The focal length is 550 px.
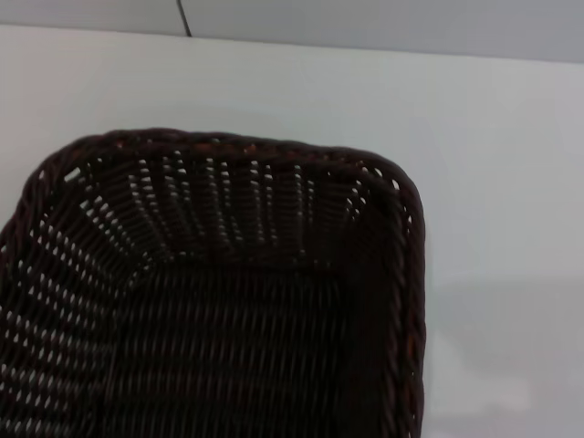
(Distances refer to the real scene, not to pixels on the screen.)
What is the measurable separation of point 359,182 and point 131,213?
0.461 ft

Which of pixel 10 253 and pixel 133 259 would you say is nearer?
pixel 10 253

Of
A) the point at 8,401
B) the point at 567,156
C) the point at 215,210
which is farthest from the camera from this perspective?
the point at 567,156

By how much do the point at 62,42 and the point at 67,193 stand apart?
0.241 metres

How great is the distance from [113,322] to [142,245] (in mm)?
50

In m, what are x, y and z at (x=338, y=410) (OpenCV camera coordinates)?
(0.022, 0.105, 0.308)

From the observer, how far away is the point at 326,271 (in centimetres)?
34.6

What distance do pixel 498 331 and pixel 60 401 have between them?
249mm

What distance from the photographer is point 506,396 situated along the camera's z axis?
309 millimetres

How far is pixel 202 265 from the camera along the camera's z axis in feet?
1.176

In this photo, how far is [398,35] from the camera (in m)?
0.428

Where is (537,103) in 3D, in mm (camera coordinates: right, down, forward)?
(175, -85, 407)

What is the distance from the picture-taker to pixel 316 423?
306 millimetres

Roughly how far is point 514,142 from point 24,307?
32.7cm

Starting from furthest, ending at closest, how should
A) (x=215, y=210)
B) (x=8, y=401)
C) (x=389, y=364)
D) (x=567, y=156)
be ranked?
1. (x=567, y=156)
2. (x=215, y=210)
3. (x=8, y=401)
4. (x=389, y=364)

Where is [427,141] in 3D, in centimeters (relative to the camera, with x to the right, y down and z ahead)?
(9.3, -5.7, 39.9)

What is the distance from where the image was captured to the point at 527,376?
0.313 meters

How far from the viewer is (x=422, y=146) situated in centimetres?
39.7

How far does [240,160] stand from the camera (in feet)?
0.936

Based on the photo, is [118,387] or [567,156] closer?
[118,387]

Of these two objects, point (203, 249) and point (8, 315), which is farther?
point (203, 249)

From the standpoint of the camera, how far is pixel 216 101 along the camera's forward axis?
1.426 feet

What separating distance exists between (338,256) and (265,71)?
190mm
